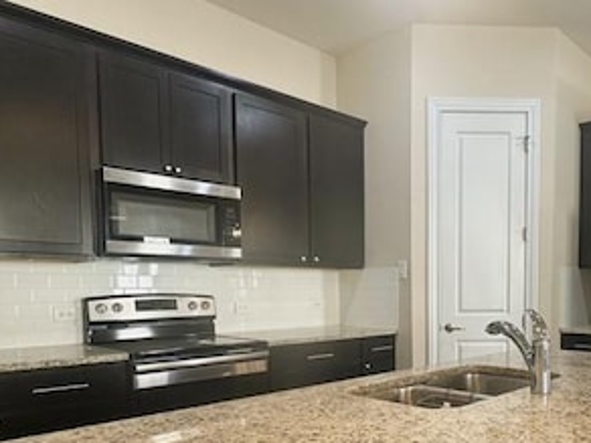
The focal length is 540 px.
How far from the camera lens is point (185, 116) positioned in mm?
3211

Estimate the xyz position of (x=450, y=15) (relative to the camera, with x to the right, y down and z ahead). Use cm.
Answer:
(103, -130, 364)

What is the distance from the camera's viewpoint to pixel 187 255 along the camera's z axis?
305cm

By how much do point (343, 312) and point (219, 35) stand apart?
6.67ft

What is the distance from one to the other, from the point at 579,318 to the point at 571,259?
0.48m

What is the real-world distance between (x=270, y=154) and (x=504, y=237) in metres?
1.66

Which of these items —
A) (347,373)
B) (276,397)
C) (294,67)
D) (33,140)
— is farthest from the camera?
(294,67)

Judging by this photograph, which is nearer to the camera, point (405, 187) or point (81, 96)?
point (81, 96)

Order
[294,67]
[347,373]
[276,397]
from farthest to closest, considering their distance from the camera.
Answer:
[294,67] > [347,373] > [276,397]

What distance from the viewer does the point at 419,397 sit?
163 centimetres

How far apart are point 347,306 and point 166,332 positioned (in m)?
1.46

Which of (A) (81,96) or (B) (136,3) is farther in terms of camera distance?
(B) (136,3)

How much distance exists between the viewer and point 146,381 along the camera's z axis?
8.23 feet

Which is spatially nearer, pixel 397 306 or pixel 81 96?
pixel 81 96

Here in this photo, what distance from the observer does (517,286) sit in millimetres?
3483

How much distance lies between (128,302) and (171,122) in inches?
38.9

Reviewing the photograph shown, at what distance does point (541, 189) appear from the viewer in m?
3.53

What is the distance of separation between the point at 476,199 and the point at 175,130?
6.45ft

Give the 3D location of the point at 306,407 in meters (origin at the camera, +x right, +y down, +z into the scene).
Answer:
(0.03, 0.47, 1.30)

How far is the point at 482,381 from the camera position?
178cm

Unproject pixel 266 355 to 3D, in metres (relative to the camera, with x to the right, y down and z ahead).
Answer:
(-0.15, 0.75, 2.94)

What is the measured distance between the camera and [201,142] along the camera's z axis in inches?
128

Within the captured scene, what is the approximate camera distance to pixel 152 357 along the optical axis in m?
2.56
